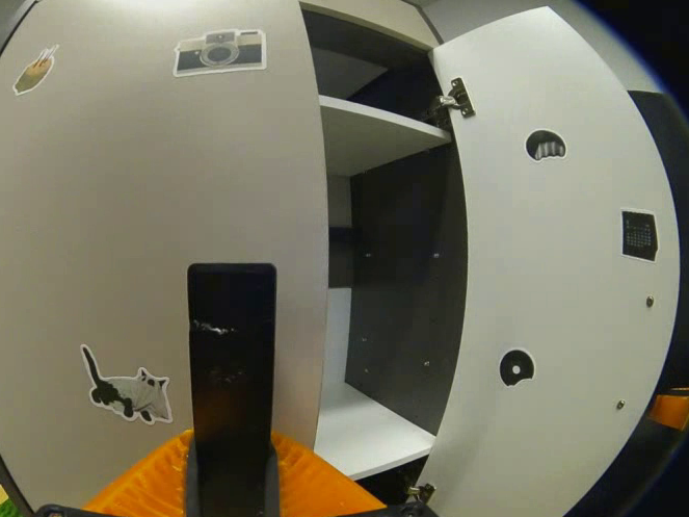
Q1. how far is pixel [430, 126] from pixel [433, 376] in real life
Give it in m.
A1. 0.349 m

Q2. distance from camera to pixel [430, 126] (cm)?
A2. 37.5 cm

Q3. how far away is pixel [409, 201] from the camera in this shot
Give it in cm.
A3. 46.6 cm

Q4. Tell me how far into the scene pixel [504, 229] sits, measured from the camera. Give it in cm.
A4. 32.3 cm

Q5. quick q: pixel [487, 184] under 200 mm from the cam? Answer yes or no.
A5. No

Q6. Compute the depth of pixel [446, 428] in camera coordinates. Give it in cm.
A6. 36.1 cm

